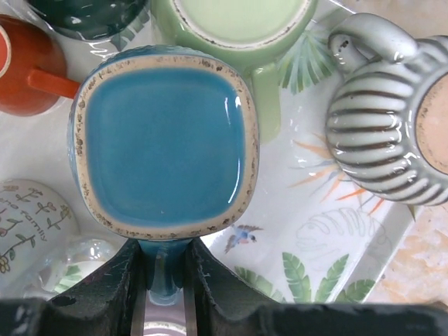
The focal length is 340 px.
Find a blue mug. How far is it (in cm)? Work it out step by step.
Location: (164, 132)
Edge pixels: (107, 61), (224, 227)
Span in pixels = √((224 - 107)² + (227 - 61)²) = 203 px
True span ≈ 5.4 cm
Distance from the camera = focal length × true span / span in pixels = 340 × 5.4 / 203 = 9.0 cm
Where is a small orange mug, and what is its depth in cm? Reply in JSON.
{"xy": [5, 57], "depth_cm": 18.8}
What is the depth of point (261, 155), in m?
0.254
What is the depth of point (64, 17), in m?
0.202
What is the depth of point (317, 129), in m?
0.253
